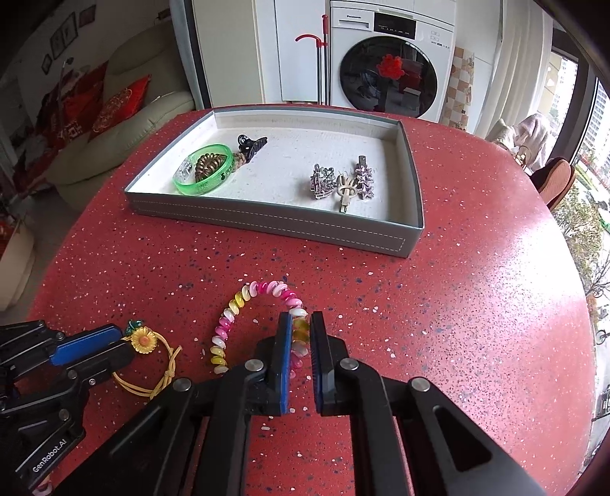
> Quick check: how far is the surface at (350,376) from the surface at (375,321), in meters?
about 0.084 meters
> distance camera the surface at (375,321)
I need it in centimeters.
about 14.9 centimeters
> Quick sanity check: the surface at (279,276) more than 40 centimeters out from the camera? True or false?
false
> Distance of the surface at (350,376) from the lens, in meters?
about 0.072 meters
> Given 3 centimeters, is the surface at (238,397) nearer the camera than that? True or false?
false
